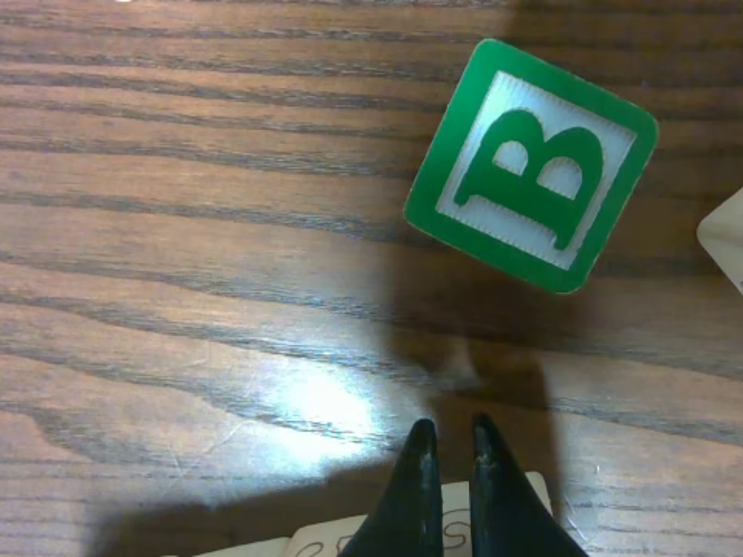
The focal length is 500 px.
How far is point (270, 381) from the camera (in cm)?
11.6
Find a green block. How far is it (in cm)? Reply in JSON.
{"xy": [542, 146], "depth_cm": 7.4}
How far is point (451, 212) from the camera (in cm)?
7.7
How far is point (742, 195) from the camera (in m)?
0.098
